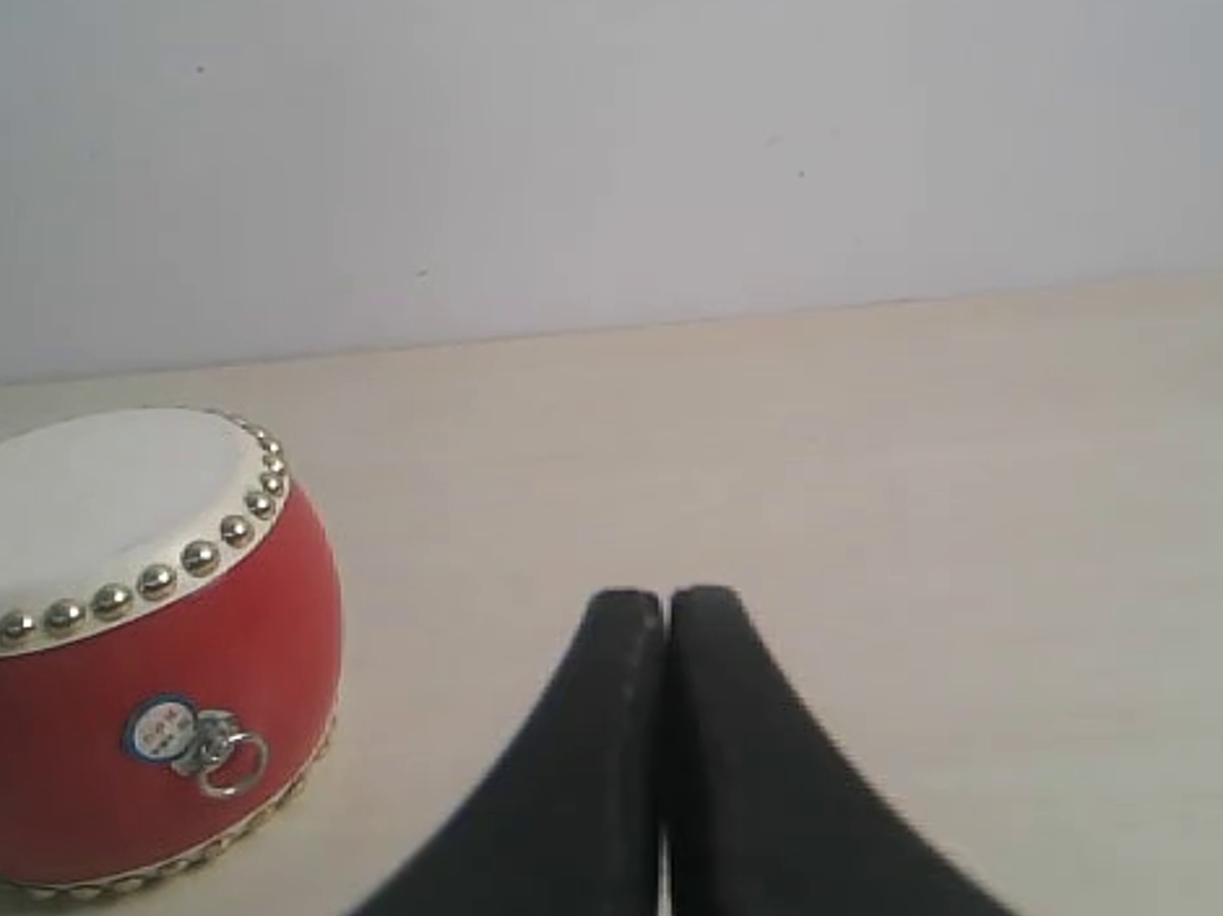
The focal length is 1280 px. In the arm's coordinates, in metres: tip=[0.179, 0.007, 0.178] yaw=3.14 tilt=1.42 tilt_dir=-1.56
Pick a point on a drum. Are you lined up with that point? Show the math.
Drum: pixel (100, 605)
Where the gripper would land if lowered straight down: below the image
Gap right in the image ≈ -0.156 m
Gap up in the image ≈ 0.175 m
Image right, in the arm's axes = (cos(yaw), sin(yaw)) = (cos(3.14), sin(3.14)) = (-1.000, 0.002)
Image up, in the arm's axes = (-sin(yaw), cos(yaw)) = (-0.002, -1.000)
Move = gap right × image right + gap up × image up = -0.156 × (-1.000, 0.002) + 0.175 × (-0.002, -1.000) = (0.156, -0.175) m
New position = tip + move = (0.179, 0.007) + (0.156, -0.175) = (0.335, -0.168) m
Length of the move = √(0.156² + (-0.175)²) = 0.234 m
Lined up (within 0.02 m)? 0.234 ≥ 0.02, so no
